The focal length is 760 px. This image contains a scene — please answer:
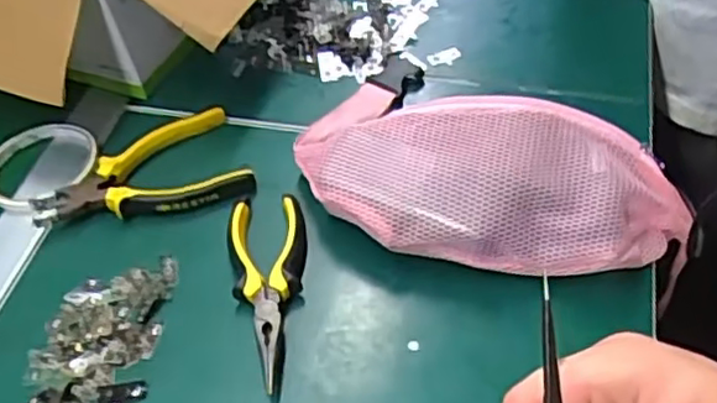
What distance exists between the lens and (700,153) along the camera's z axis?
0.753m

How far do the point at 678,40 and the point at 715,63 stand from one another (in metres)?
0.040

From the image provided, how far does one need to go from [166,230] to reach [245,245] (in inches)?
2.79

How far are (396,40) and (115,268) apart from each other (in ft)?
1.015

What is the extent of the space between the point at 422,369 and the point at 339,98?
262 mm

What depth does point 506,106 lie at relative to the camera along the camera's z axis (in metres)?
0.539

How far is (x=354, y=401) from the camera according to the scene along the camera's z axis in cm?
48.8

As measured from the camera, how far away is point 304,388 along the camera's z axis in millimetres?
496

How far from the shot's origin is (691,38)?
2.194ft

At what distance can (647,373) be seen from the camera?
256 mm

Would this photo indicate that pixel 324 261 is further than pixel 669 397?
Yes

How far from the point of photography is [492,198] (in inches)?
19.91

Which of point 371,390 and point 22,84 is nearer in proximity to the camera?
point 371,390

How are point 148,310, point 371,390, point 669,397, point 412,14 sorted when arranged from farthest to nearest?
point 412,14, point 148,310, point 371,390, point 669,397

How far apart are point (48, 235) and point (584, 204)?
15.15 inches

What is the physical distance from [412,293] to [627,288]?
150mm

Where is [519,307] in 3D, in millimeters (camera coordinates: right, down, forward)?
(112, 73, 521)

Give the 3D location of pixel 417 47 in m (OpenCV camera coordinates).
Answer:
(0.053, -0.139, 0.681)

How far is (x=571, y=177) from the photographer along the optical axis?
0.511 m

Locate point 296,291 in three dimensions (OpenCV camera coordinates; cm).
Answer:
(-4.2, 6.1, 53.1)

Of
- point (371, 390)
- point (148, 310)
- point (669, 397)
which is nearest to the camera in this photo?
point (669, 397)

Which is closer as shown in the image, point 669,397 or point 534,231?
point 669,397

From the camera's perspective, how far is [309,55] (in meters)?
0.684
